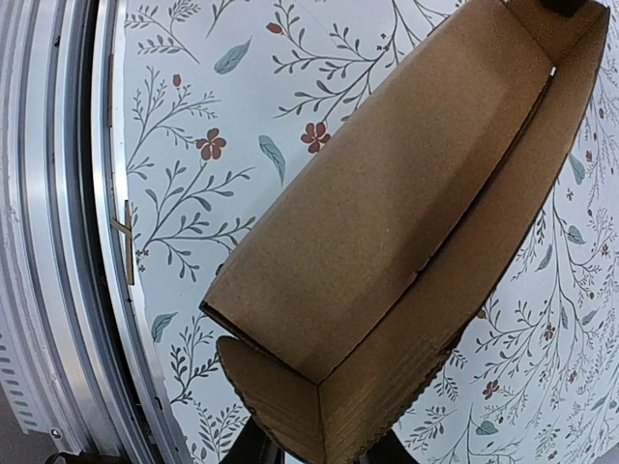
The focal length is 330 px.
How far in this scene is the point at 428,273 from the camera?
0.102m

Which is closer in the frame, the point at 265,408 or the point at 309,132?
the point at 265,408

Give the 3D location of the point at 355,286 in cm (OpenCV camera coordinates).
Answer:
(1.4, 1.8, 10.6)

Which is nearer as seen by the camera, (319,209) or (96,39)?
(319,209)

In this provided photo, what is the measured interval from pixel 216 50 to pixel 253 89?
37mm

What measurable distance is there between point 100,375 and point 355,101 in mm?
264

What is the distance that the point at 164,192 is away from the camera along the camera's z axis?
18.8 cm

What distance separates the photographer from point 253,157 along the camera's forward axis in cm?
19.2

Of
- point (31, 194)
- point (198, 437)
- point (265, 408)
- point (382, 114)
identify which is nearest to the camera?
point (265, 408)

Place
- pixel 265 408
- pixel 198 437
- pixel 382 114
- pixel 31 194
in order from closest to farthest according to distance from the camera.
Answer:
pixel 265 408, pixel 382 114, pixel 31 194, pixel 198 437

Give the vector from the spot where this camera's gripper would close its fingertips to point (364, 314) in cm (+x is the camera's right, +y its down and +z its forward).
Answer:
(1.6, -2.5, 1.4)

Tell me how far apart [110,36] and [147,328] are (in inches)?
8.72

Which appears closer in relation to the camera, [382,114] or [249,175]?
[382,114]

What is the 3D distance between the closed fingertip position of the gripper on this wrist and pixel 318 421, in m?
0.011

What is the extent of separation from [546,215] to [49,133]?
0.383m

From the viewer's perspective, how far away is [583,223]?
231 mm

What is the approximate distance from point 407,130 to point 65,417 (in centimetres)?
31.6

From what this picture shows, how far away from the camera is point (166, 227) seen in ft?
0.623

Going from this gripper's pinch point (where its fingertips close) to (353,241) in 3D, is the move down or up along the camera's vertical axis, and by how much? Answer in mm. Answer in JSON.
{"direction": "up", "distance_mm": 49}

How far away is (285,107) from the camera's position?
0.191 metres

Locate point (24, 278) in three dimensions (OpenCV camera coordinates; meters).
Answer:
(-0.211, 0.036, 0.178)

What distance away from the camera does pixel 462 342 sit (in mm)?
225

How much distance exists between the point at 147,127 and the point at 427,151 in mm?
165

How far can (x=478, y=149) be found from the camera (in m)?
0.107

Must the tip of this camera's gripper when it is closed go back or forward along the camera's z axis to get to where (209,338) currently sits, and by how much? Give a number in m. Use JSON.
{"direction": "forward", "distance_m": 0.107}

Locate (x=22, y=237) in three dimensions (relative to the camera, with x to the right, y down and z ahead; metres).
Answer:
(-0.209, 0.005, 0.175)

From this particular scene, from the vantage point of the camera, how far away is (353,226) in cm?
10.5
